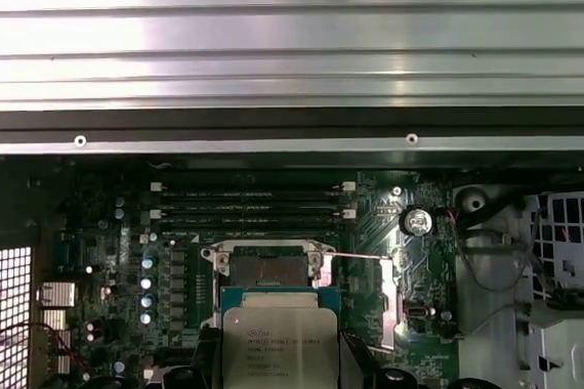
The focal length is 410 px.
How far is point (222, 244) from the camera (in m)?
0.31
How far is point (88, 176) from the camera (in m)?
0.32
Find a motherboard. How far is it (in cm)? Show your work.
Position in the image: (148, 232)
Opposite edges: (53, 273), (455, 280)
Apparent size = sqrt((455 - 53)^2 + (280 - 273)^2) = 402 px
True size: about 30.5 cm
Depth = focal length * true size / apparent size = 410 * 30.5 / 402 = 31.1 cm
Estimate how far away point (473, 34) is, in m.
0.34
